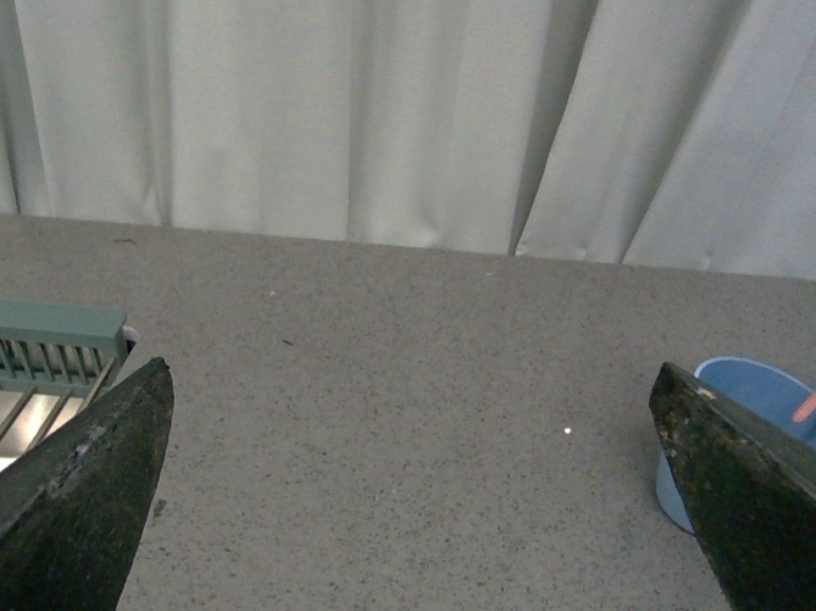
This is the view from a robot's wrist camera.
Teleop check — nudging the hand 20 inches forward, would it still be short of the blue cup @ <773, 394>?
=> No
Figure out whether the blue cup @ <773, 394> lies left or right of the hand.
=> It's right for the blue cup @ <773, 394>.
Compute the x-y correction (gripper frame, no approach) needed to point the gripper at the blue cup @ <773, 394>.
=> Move 10.3 inches right and 7.1 inches down.
